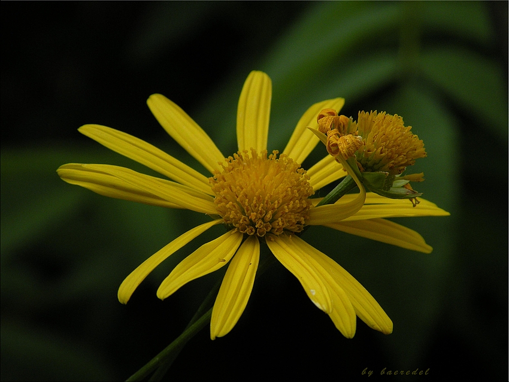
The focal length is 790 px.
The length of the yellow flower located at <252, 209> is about 4.6 cm.
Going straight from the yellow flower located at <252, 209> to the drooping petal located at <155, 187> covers 1.2 cm.
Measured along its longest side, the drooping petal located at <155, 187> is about 1.9 cm.
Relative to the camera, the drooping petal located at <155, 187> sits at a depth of 9.4 cm.
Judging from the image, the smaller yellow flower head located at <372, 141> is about 1.3 cm long.
